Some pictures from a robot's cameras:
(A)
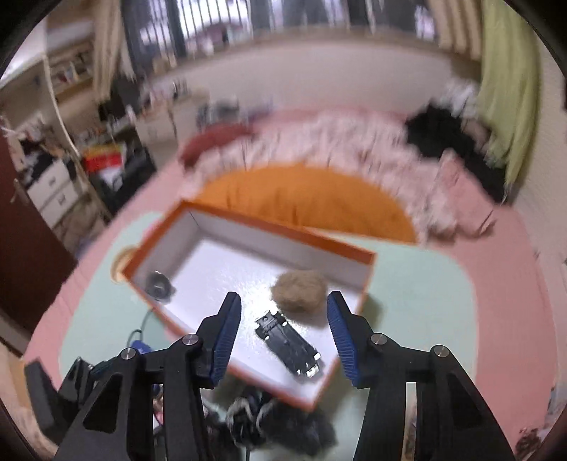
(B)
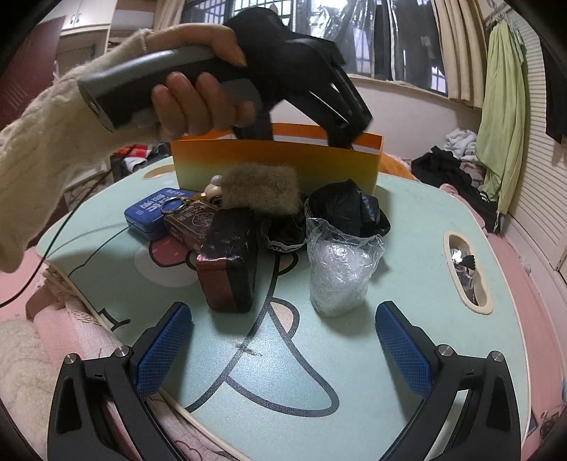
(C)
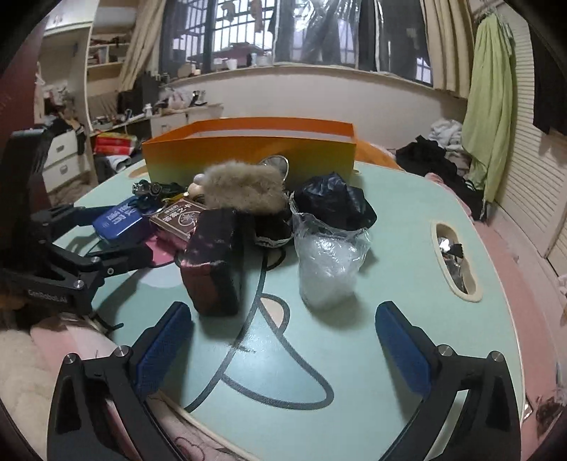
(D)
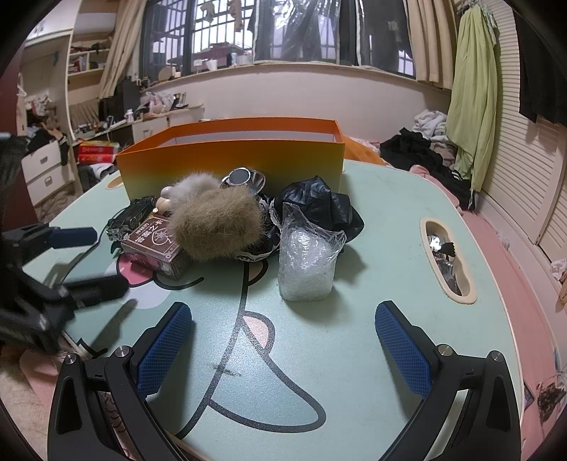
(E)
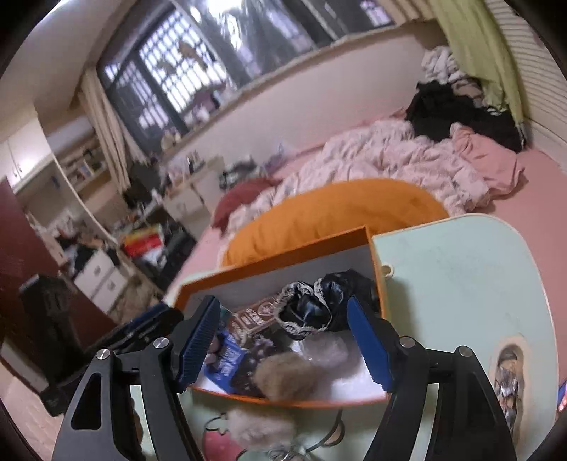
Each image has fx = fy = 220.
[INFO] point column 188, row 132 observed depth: 154.8 centimetres
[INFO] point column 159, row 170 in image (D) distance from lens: 18.2 centimetres
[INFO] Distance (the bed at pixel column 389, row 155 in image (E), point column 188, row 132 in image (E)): 160.7 centimetres
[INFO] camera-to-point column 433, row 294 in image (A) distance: 19.2 centimetres
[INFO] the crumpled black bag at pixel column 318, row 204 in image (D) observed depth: 13.0 centimetres
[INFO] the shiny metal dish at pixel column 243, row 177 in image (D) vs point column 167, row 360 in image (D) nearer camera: point column 167, row 360 in image (D)
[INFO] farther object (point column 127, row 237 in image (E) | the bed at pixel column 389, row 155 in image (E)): point column 127, row 237 in image (E)
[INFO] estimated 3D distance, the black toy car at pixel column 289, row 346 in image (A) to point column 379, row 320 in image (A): 9.3 centimetres
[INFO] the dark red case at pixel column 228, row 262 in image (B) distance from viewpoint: 9.8 centimetres
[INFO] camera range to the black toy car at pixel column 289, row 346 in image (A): 16.8 centimetres
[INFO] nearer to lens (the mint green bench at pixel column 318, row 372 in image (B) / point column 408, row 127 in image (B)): the mint green bench at pixel column 318, row 372 in image (B)
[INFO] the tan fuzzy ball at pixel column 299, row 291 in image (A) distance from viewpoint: 20.3 centimetres
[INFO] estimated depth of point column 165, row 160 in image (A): 129.5 centimetres
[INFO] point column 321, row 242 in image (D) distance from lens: 11.5 centimetres
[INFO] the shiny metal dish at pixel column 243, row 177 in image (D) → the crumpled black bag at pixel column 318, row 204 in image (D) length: 6.2 centimetres
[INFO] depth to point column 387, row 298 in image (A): 20.3 centimetres
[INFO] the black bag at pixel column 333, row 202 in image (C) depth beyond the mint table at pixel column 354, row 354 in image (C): 4.0 centimetres
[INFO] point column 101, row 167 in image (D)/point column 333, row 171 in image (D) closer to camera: point column 333, row 171 in image (D)
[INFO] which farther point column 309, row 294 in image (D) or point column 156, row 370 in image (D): point column 309, row 294 in image (D)
